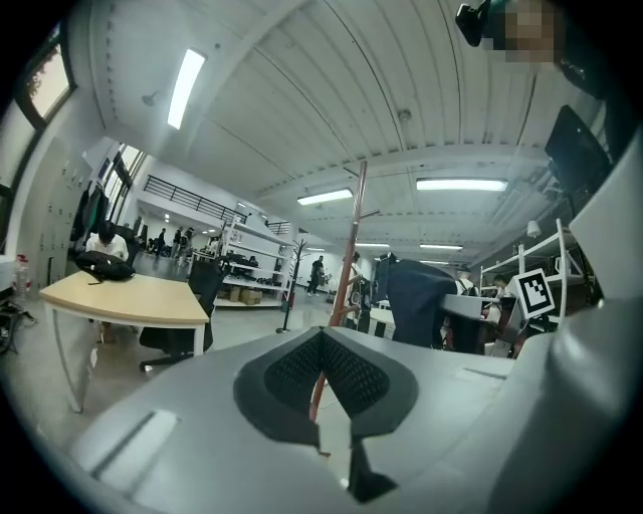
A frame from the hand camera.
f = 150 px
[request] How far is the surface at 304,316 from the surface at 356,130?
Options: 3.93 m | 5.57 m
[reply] 3.93 m
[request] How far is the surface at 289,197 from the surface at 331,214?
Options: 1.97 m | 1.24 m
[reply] 1.24 m
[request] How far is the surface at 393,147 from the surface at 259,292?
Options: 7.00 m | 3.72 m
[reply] 3.72 m
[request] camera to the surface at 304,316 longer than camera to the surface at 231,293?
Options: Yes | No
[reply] Yes
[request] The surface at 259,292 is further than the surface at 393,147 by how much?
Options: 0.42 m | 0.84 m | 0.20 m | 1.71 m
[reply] 1.71 m
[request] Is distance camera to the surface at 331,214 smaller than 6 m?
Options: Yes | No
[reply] Yes
